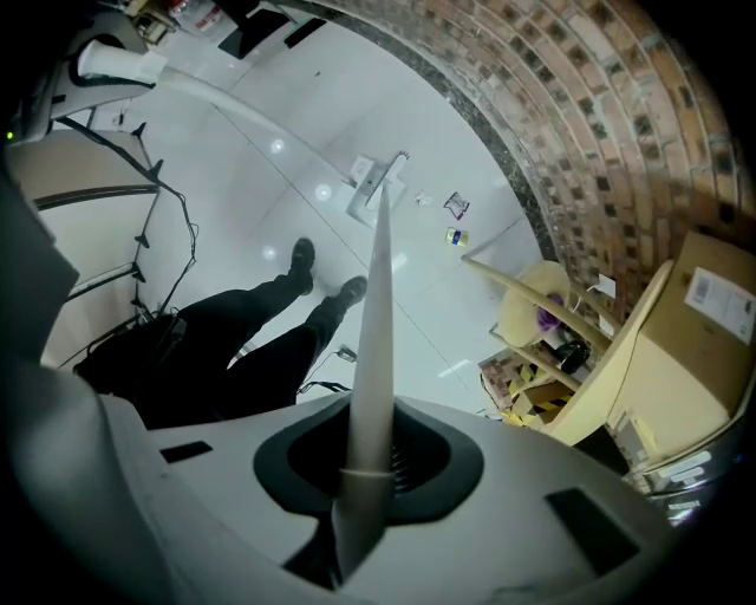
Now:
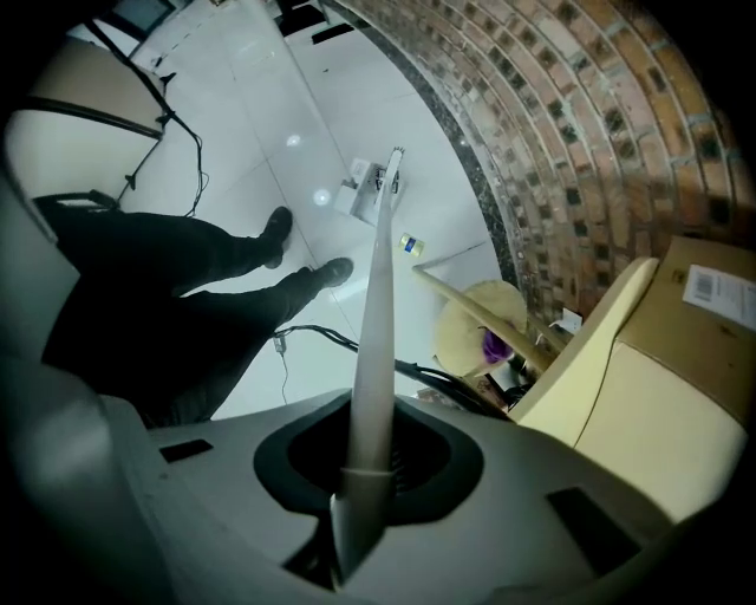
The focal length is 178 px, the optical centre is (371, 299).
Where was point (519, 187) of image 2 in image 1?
[550, 170]
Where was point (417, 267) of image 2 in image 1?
[465, 257]
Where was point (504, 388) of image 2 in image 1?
[555, 346]
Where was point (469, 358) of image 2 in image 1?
[527, 331]
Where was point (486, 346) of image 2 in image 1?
[540, 318]
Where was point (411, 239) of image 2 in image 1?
[457, 231]
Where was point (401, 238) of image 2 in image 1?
[446, 234]
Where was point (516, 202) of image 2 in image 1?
[548, 183]
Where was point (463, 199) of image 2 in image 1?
[494, 181]
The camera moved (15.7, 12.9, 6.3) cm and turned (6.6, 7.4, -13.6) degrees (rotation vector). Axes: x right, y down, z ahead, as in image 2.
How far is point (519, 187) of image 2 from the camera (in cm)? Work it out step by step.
In image 1: (550, 170)
Lens distortion: too large to triangulate
Depth ≈ 43.9 cm
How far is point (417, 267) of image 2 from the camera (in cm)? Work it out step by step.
In image 1: (465, 257)
Lens distortion: too large to triangulate
Depth ≈ 75.7 cm
